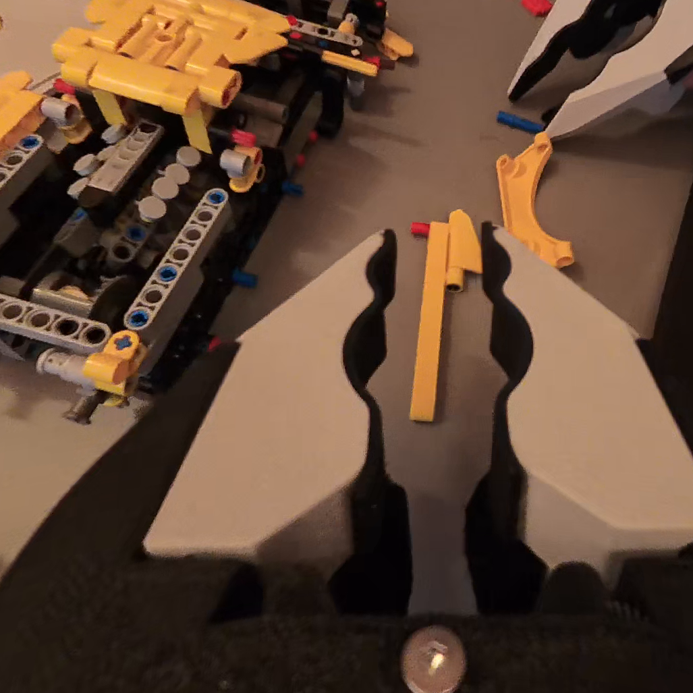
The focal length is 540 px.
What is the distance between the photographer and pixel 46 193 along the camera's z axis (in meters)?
0.209

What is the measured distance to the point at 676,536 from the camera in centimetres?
6.1

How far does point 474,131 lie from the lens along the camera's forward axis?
10.06 inches

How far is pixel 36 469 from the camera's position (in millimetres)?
196

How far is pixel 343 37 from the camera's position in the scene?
24.8 cm

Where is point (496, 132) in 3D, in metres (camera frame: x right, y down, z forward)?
(0.079, -0.111, 0.255)

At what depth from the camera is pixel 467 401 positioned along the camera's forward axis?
7.75 inches

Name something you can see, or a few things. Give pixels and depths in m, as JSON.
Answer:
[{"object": "grey table", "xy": [430, 84], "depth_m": 0.270}]

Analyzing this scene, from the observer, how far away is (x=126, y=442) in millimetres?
85

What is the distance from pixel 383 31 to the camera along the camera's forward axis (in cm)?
27.3

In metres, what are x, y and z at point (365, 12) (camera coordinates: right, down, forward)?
(0.013, -0.176, 0.267)

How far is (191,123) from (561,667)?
0.191 metres
